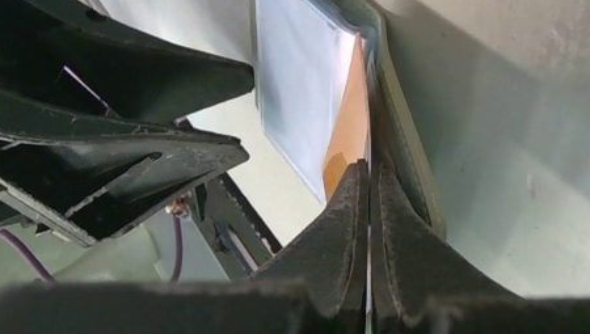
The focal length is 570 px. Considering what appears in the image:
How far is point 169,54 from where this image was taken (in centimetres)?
26.9

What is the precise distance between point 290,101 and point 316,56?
0.04 m

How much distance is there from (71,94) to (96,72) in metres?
0.02

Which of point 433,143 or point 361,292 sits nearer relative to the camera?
point 361,292

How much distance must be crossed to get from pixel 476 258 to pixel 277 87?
11.3 cm

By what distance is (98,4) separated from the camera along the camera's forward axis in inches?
24.17

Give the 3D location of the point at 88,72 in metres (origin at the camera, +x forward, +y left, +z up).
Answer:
(0.280, 0.096, 0.045)

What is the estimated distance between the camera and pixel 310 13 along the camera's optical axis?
0.19m

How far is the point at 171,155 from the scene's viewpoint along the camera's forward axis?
25.0cm

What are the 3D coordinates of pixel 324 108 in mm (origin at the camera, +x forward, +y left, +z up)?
(208, -11, 22)

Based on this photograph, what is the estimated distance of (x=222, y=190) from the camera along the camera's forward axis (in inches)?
17.01

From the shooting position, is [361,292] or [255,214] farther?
[255,214]

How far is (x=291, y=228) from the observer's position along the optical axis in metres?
0.33

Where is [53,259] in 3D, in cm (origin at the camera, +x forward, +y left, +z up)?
(88.5, 34.4, -13.1)

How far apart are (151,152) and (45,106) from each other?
0.143 ft

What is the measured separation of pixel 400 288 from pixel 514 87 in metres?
0.08

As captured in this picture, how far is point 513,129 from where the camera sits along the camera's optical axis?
0.14 metres

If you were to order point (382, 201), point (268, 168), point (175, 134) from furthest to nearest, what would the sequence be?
point (268, 168)
point (175, 134)
point (382, 201)

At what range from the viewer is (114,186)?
0.865 feet

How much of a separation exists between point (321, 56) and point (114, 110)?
14.3 centimetres

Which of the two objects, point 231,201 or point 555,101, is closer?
point 555,101

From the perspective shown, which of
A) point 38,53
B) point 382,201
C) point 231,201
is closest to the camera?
point 382,201

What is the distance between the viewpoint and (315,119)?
0.22 meters
